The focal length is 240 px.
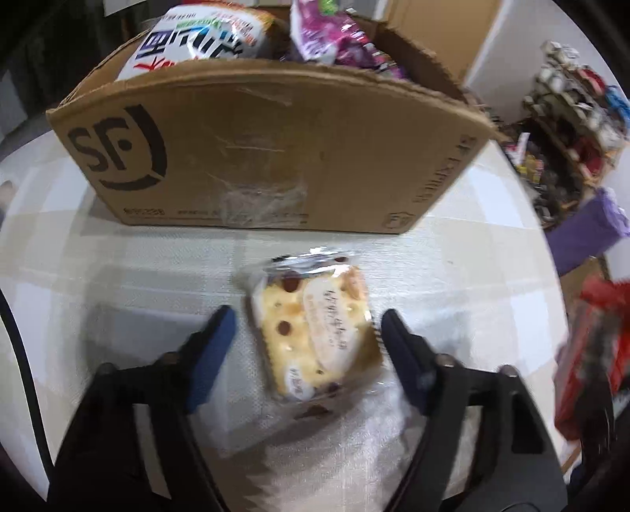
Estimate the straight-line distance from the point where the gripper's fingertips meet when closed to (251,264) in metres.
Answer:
0.046

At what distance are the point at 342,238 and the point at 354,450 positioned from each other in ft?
0.455

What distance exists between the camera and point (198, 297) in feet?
0.433

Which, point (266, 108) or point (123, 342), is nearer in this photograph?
point (266, 108)

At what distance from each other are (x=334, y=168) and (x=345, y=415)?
5.15 inches

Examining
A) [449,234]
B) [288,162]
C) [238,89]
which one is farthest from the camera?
[449,234]

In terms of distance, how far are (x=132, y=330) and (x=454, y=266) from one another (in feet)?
0.773

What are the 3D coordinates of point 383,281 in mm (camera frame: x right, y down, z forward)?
(49, 22, 155)

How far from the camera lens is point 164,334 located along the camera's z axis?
0.118 m

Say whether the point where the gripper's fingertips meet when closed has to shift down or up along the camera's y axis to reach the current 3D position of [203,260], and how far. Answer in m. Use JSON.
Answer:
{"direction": "up", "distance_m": 0.027}

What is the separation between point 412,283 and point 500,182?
0.803 ft

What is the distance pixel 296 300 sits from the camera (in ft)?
0.415

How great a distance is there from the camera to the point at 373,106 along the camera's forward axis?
0.245ft

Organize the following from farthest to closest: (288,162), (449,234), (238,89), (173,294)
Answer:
(449,234), (173,294), (288,162), (238,89)

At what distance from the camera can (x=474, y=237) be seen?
190mm

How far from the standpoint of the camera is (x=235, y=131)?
83 millimetres

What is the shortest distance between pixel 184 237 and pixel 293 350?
10.1 centimetres

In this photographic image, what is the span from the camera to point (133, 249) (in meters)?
0.137

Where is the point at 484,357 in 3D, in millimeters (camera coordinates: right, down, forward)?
(133, 83, 136)

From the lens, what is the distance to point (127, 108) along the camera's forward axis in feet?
0.197

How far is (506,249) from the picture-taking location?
192 millimetres

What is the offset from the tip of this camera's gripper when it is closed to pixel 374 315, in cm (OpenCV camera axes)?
(4.0, 0.7, 1.2)

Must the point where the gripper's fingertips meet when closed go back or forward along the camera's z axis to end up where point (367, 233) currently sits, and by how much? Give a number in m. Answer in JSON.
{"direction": "forward", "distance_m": 0.040}

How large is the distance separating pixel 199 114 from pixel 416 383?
0.412 feet

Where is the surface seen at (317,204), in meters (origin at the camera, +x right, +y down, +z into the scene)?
(0.004, -0.025, 0.135)

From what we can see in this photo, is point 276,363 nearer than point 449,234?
Yes

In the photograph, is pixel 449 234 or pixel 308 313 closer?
pixel 308 313
